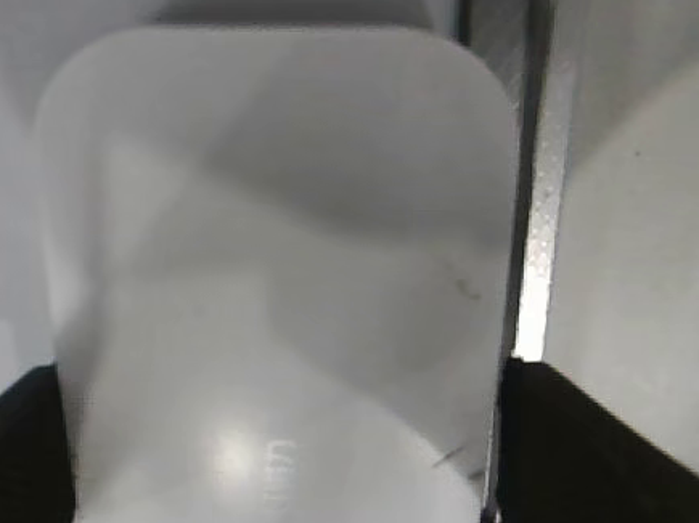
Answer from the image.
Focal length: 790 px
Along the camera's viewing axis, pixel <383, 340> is 0.11 m out.
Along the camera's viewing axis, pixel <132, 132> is 0.10 m out.
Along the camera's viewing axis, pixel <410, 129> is 0.10 m out.
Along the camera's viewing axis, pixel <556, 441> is 0.10 m out.
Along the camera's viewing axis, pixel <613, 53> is 0.13 m out.
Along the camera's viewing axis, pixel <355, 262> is 0.10 m out.
